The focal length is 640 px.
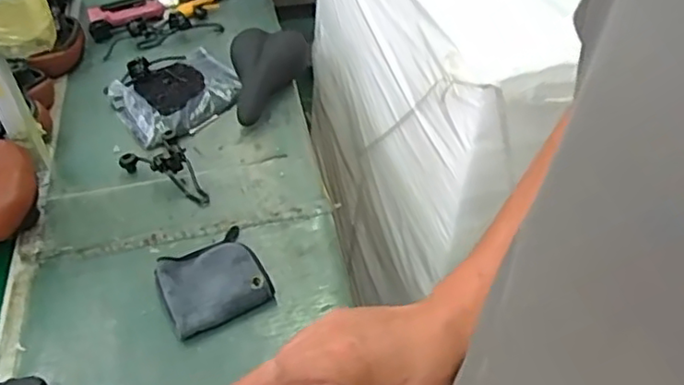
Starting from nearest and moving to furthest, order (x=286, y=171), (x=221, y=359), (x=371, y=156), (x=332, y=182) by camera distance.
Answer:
(x=221, y=359)
(x=286, y=171)
(x=371, y=156)
(x=332, y=182)

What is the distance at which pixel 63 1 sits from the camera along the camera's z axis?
5.201 ft

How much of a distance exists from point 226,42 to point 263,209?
573 mm

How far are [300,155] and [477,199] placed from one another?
1.126 feet

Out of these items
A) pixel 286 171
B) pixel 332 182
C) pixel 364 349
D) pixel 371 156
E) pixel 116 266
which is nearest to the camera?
pixel 364 349

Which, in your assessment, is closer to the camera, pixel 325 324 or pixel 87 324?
pixel 325 324

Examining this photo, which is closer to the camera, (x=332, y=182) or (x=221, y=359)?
(x=221, y=359)

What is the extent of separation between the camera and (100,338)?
35.93 inches

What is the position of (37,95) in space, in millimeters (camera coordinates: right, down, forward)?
(-647, -206, 1306)

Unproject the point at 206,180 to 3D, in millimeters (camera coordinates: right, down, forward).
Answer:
(-247, -22, 1139)

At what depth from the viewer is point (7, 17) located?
3.177 feet

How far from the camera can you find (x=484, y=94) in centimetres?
86.4

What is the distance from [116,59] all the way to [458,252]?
0.929 m

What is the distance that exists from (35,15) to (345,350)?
857 millimetres

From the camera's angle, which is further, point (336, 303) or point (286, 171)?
point (286, 171)

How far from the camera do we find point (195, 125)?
124.0 centimetres

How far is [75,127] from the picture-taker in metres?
1.293

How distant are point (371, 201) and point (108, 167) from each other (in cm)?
53.0

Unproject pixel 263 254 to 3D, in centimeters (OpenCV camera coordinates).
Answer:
(-12.7, 10.0, 101.7)

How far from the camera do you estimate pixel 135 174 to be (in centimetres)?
117.3

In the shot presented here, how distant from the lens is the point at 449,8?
1.026 m

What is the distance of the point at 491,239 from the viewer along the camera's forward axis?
1.578 ft

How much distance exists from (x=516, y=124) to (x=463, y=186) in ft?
0.386
